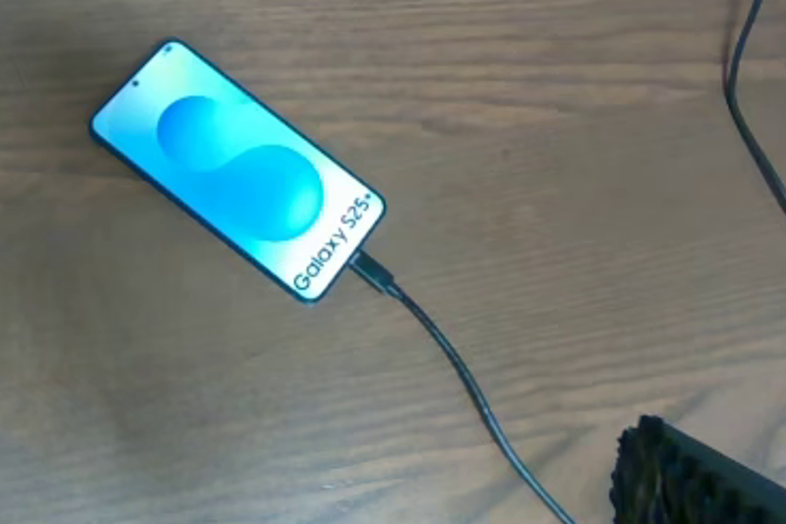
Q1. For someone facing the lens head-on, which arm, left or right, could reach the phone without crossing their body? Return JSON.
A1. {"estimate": "right"}

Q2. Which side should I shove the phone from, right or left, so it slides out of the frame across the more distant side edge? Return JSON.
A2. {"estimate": "left"}

